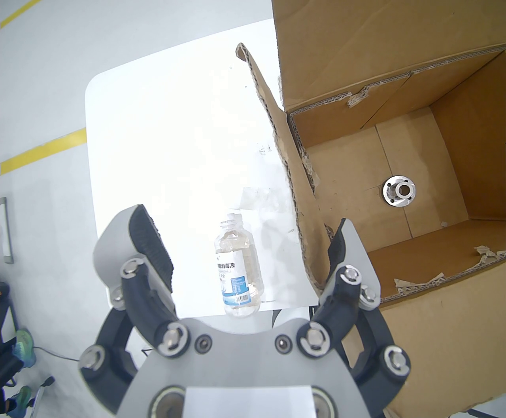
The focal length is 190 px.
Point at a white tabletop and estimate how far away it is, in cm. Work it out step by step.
Position in the image: (157, 139)
Opposite edges: (172, 48), (214, 315)
Apparent size = sqrt((214 - 172)**2 + (315 - 48)**2) = 270 px
True size ~ 58.5 cm
Depth = focal length * true size / apparent size = 190 * 58.5 / 270 = 41.2 cm
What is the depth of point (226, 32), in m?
0.384
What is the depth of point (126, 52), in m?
1.096
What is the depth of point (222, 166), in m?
0.384
